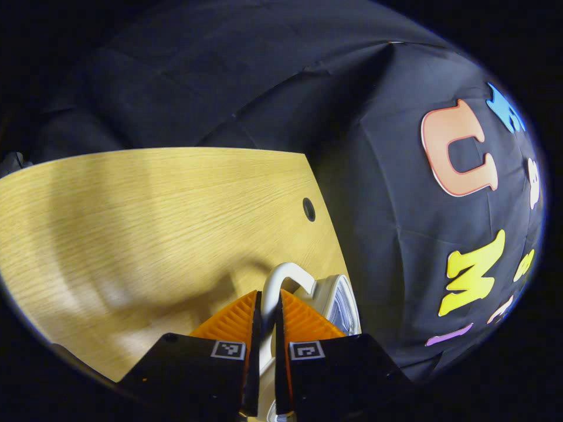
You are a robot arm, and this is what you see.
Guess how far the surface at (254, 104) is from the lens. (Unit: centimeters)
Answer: Roughly 39.5 cm from the viewpoint.
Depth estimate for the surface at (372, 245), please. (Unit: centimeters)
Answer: Estimated at 45.1 cm.
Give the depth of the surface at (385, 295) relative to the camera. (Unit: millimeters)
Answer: 469 mm.
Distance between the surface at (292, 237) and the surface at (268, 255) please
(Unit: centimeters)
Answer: Best guess: 7.2 cm.
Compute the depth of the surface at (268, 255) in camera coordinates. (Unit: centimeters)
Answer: I'd estimate 21.6 cm.
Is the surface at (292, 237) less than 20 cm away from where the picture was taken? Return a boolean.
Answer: false
